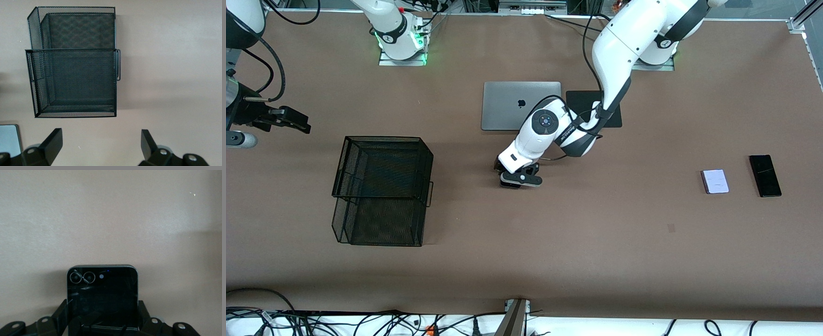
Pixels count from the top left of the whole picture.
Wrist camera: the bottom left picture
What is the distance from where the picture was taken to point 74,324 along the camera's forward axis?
129mm

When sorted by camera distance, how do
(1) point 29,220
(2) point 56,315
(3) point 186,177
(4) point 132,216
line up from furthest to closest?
1. (3) point 186,177
2. (4) point 132,216
3. (1) point 29,220
4. (2) point 56,315

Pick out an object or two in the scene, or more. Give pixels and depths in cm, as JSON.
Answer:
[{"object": "small squarish black phone", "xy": [103, 298], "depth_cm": 13.0}]

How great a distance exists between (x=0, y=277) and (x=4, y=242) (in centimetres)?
3.9

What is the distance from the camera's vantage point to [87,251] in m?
0.175

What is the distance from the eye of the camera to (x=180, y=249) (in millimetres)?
217

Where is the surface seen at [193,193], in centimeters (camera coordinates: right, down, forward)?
(13.9, -10.6, 22.8)

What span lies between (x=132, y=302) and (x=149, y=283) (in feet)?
0.260

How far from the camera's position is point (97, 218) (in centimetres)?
18.0

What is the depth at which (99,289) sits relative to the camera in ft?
0.427

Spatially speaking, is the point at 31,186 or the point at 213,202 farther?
the point at 213,202

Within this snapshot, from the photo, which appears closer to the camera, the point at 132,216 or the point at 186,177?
the point at 132,216

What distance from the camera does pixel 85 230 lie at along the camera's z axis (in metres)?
0.175

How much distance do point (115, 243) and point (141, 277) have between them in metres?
0.063

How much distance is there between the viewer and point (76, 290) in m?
0.130

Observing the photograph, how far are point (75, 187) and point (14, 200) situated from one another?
72 mm

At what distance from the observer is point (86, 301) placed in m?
0.130

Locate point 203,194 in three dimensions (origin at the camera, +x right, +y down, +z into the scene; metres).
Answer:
(0.162, -0.106, 0.235)
